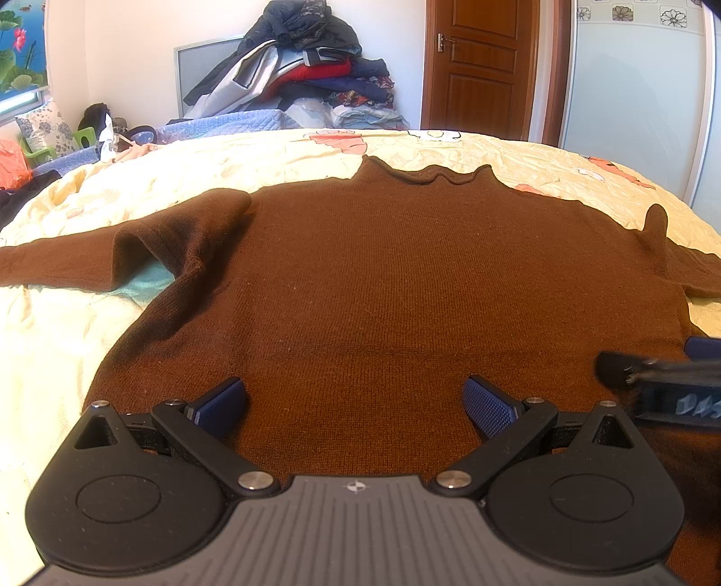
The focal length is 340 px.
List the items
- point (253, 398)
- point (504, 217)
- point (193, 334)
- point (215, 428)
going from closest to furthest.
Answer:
point (215, 428) < point (253, 398) < point (193, 334) < point (504, 217)

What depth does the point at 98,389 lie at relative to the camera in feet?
0.423

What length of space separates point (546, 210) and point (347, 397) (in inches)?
11.49

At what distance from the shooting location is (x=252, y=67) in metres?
1.365

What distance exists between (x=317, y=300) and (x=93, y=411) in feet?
0.430

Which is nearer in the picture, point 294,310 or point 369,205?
point 294,310

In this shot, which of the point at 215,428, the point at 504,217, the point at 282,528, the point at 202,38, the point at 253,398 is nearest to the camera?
the point at 282,528

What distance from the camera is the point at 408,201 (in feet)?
0.986

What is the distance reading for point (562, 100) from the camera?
105.4cm

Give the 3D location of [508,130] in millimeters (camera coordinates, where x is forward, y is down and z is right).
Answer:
(2147, -1301, 1166)

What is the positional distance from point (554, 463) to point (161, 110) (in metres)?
2.814

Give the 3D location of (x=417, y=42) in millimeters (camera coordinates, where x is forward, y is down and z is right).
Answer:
(1754, -1741, 417)

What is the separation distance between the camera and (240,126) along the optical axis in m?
0.744

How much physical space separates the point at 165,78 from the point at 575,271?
107.49 inches

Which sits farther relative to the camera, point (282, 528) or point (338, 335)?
point (338, 335)

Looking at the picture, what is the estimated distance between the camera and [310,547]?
43 mm

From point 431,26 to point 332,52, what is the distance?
0.850 meters

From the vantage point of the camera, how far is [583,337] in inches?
6.41

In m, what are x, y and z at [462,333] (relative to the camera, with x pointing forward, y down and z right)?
(0.169, 0.017, 0.056)

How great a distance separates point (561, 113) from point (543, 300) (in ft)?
4.720

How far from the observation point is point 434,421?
0.430ft

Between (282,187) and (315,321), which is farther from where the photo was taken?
(282,187)

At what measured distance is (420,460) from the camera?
0.118 m
